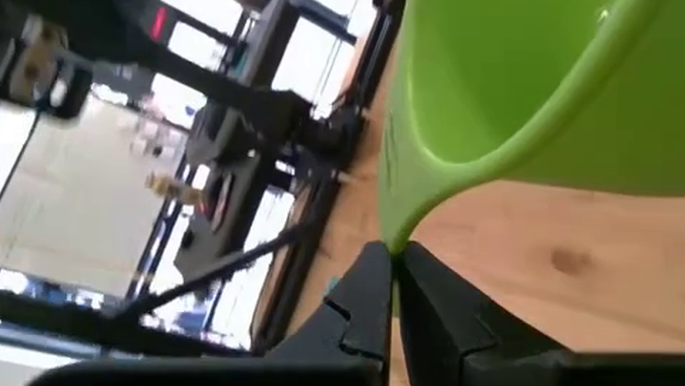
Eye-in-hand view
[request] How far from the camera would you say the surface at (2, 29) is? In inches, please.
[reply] 8.7 inches.
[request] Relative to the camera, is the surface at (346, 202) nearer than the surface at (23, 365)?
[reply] Yes.
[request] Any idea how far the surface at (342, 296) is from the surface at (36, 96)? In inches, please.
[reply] 9.3 inches.
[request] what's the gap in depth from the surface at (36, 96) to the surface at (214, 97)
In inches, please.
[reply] 15.7 inches.
